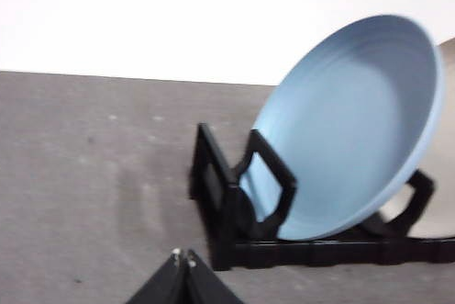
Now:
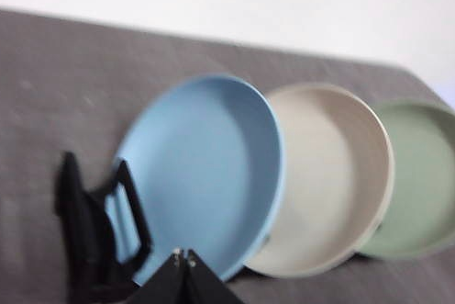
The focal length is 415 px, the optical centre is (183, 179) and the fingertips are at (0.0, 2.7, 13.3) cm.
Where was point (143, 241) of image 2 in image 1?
[285, 184]
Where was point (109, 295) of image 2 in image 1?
[249, 259]
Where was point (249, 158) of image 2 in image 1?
[398, 101]
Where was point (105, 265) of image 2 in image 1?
[244, 228]
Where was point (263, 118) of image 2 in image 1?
[416, 49]
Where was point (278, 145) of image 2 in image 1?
[434, 70]
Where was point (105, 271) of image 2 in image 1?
[246, 231]
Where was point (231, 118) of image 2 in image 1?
[376, 71]
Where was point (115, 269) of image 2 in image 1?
[256, 226]
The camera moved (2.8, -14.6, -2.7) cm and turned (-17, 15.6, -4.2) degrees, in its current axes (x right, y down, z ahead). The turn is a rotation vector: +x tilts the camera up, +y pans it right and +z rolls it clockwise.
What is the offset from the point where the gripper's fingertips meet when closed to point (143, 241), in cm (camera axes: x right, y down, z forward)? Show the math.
Same point in image 1: (285, 184)
Lens distortion: small
With the camera's turn undone = (285, 184) rotated by (17, -15.6, 4.2) degrees = (175, 62)
Shift in y = 62 − 241 = -179 px
Pixels from centre = 62 − 179 = -117 px
Depth = (focal length × move down − pixels from centre × move ahead) / shift = (415 × (-14.6) − (-117) × (-2.7)) / (-179) = (-6059 − 315.9) / (-179) = -6374.9 / (-179) = 35.6 cm
Right of the camera = (x − centre x) × depth / focal length = (143 − 183) × 35.6 / 415 = -3.4 cm
Down from the camera = (y − centre y) × depth / focal length = (241 − 179) × 35.6 / 415 = 5.3 cm
From the fingertips = (right, down, depth) − fingertips = (-3.4, 5.3, 35.6) − (0.0, 2.7, 13.3) = (-3.4, 2.6, 22.3) cm
Would closing now pinch that exact spot? no
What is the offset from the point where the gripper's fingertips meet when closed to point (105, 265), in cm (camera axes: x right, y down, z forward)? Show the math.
Same point in image 1: (244, 228)
Lens distortion: small
With the camera's turn undone = (244, 228) rotated by (17, -15.6, 4.2) degrees = (130, 103)
Shift in y = 103 − 265 = -162 px
Pixels from centre = 103 − 179 = -76 px
Depth = (focal length × move down − pixels from centre × move ahead) / shift = (415 × (-14.6) − (-76) × (-2.7)) / (-162) = (-6059 − 205.2) / (-162) = -6264.2 / (-162) = 38.7 cm
Right of the camera = (x − centre x) × depth / focal length = (105 − 183) × 38.7 / 415 = -7.3 cm
Down from the camera = (y − centre y) × depth / focal length = (265 − 179) × 38.7 / 415 = 8.0 cm
From the fingertips = (right, down, depth) − fingertips = (-7.3, 8.0, 38.7) − (0.0, 2.7, 13.3) = (-7.3, 5.3, 25.4) cm
Would closing now pinch that exact spot? no
